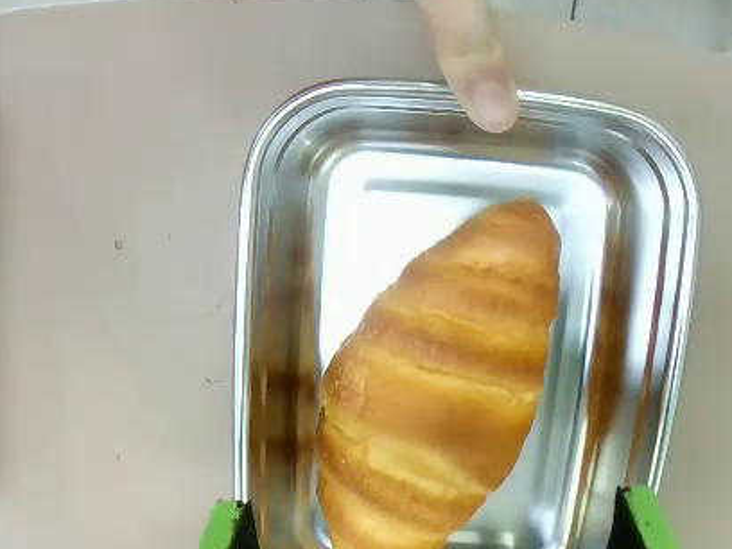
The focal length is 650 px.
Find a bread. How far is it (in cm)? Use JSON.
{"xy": [429, 390], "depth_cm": 18.8}
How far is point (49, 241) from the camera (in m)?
0.228
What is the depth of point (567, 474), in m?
0.238
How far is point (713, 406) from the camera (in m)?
0.231
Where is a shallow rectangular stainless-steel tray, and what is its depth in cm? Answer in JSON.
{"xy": [366, 171], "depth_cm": 21.7}
